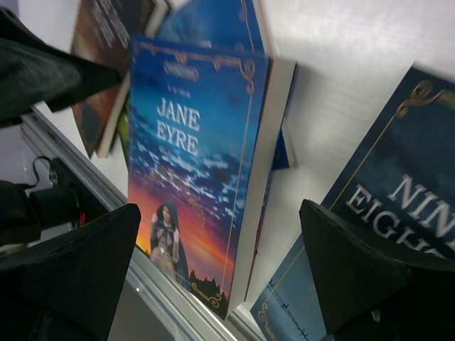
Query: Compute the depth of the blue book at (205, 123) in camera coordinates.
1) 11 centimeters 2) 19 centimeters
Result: 2
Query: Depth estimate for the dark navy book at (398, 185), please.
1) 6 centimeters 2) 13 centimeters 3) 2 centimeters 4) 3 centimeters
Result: 2
